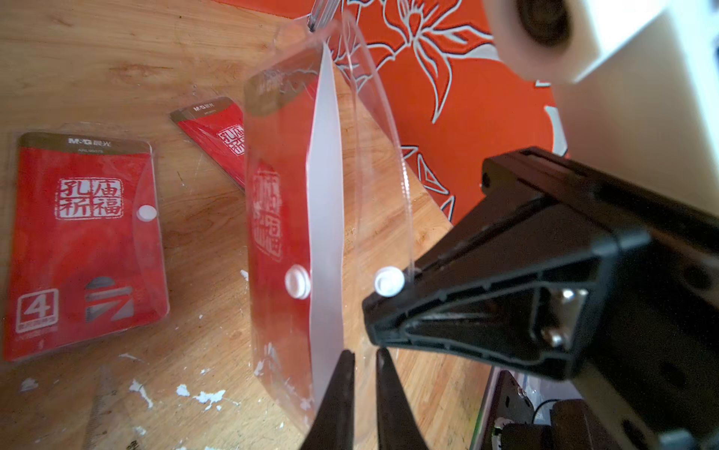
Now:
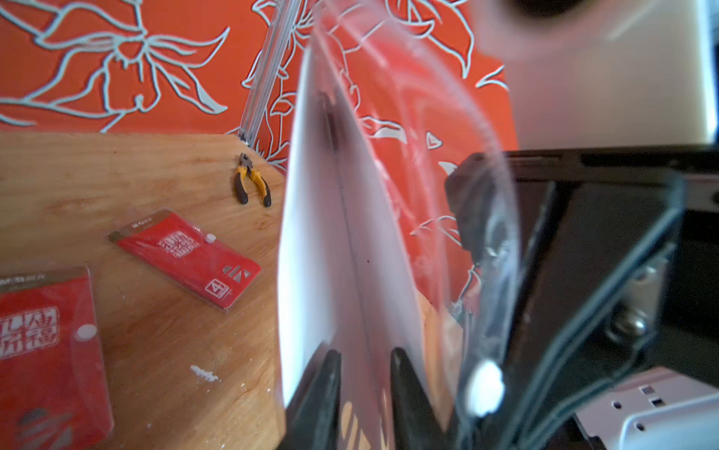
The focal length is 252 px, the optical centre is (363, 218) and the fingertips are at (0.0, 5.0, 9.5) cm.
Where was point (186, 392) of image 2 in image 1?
[235, 294]
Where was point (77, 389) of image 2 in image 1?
[138, 266]
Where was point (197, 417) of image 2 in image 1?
[243, 321]
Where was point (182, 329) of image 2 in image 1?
[235, 231]
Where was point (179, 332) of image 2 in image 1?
[232, 233]
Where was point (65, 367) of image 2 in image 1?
[127, 242]
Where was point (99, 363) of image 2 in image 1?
[158, 246]
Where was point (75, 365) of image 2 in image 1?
[136, 243]
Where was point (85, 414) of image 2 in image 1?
[144, 292]
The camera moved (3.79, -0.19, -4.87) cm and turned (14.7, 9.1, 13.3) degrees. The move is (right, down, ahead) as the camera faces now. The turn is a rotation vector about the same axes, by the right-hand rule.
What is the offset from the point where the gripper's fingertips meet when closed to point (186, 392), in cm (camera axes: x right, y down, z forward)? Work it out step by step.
Same point in image 1: (235, 294)
Lens distortion: small, but non-square pixels can throw off triangulation
Depth by eye ≈ 23.5 cm
Right of the camera ≈ -16.6 cm
Down from the camera ≈ 15.3 cm
Offset = (right, down, depth) - fingertips = (-16.6, 15.3, 23.5) - (0.0, 5.0, 9.5) = (-16.6, 10.3, 14.0) cm
Would the fingertips close on that exact spot? no
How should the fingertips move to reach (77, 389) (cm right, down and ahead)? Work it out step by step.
Same point in image 1: (138, 266)
Lens distortion: small, but non-square pixels can throw off triangulation
Depth by eye ≈ 19.5 cm
Right of the camera ≈ -22.2 cm
Down from the camera ≈ 12.4 cm
Offset = (right, down, depth) - fingertips = (-22.2, 12.4, 19.5) - (0.0, 5.0, 9.5) = (-22.2, 7.4, 10.0) cm
Would the fingertips close on that exact spot? no
